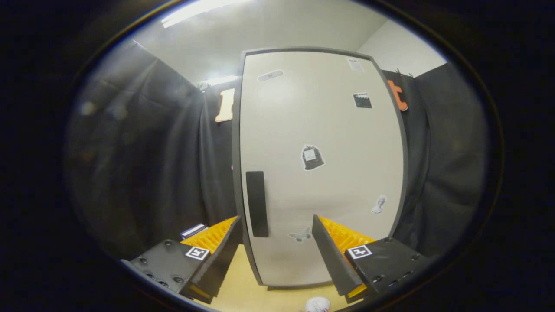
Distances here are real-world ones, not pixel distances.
Report the point-to-point distance between the point at column 275, row 101 and the point at column 257, row 231.
Answer:
Looks like 28.2 cm.
Tell me which of the point at column 385, row 80 and the point at column 207, row 113 is more distant from the lens.
Answer:
The point at column 207, row 113 is the more distant one.
The point at column 324, row 177 — depth?
Answer:
The depth is 24.2 cm.
Distance of the point at column 386, row 191 from camera < 10 cm?
Answer:
no
Distance from the point at column 385, row 80 to the point at column 207, row 113?
Answer:
Just about 102.3 cm.
distance camera the point at column 275, row 101
Answer:
24.9 cm or so.
The point at column 257, row 231 is how far from the camera?
Answer:
22.8 cm from the camera.
Is the point at column 268, row 264 out past 10 cm from the camera?
Answer:
yes
